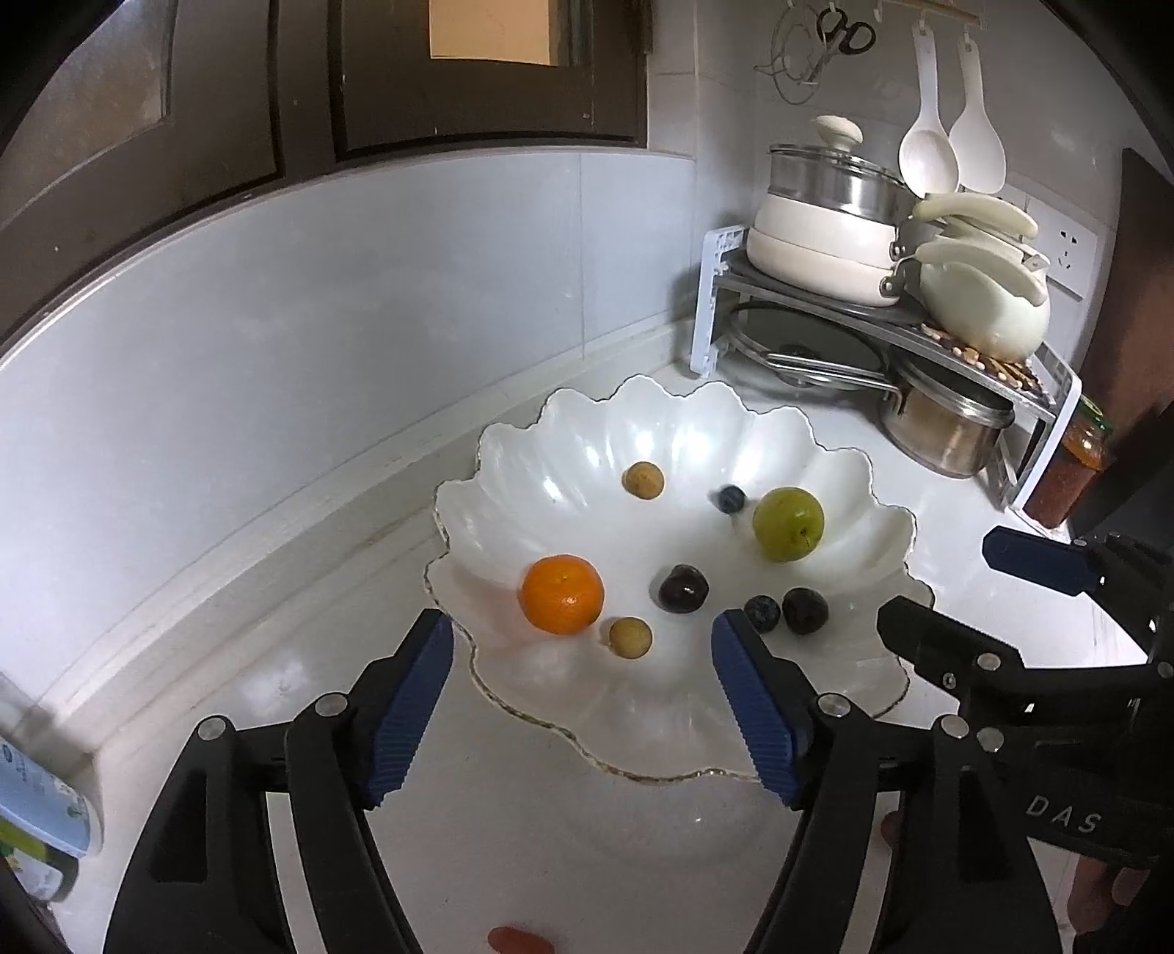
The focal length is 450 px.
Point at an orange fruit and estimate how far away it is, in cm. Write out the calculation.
Pixel: (560, 594)
Edge pixels: (519, 594), (603, 594)
Size in the image = 603 - 519 = 84 px
Real size ≈ 4.5 cm
Depth = focal length * real size / size in the image = 450 * 4.5 / 84 = 24.1 cm
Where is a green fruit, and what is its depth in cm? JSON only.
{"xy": [789, 518], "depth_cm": 25.8}
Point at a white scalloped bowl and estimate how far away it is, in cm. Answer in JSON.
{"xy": [544, 492], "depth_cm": 30.0}
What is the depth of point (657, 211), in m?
0.387
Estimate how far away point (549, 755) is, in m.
0.202
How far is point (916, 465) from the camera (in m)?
0.374
